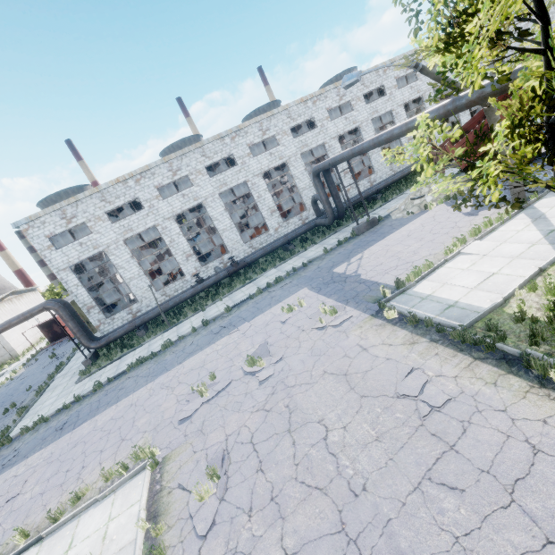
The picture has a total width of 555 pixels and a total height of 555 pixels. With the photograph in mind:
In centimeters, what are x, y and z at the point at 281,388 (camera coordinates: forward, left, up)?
(886, -11, -341)

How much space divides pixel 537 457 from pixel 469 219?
39.2ft

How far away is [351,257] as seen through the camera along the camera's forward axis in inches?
642

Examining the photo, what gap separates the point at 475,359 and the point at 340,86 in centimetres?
2996

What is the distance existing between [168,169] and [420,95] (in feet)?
92.5

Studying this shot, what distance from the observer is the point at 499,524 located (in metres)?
4.10

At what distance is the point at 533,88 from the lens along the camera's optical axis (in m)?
4.25

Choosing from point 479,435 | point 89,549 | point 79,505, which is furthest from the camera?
point 79,505

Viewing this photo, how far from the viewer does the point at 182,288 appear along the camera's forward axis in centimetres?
2589

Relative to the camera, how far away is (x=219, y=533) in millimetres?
5735

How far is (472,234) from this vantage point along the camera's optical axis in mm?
11924

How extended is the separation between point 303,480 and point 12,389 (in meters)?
30.6

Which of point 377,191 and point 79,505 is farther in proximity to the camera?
point 377,191

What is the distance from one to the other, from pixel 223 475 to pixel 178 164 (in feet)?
77.9

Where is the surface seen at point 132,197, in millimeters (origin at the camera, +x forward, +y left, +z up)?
(23505, 11978, 6673)

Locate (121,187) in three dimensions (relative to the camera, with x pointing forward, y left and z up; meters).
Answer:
(23.15, 12.68, 7.38)

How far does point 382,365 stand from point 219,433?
5.01m

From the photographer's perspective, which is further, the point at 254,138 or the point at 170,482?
the point at 254,138

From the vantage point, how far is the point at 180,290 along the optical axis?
25825 mm

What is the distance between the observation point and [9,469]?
1200cm

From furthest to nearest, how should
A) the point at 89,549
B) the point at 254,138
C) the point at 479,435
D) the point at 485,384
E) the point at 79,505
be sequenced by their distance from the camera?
the point at 254,138 → the point at 79,505 → the point at 89,549 → the point at 485,384 → the point at 479,435

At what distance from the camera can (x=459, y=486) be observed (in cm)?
468
